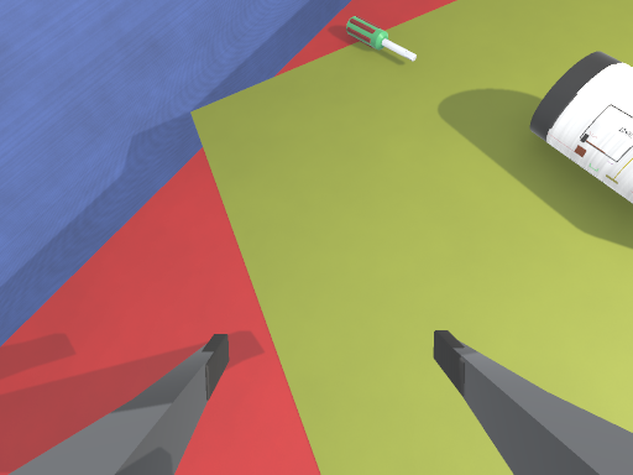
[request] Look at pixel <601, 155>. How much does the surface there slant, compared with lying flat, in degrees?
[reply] Around 83°.
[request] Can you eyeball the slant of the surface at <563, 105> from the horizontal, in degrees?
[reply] Around 60°.
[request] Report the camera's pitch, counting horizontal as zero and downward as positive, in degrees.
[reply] Around 60°.
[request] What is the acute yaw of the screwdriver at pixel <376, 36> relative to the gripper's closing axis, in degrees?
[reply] Around 51°.
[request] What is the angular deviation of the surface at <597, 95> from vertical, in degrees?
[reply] Around 56°.
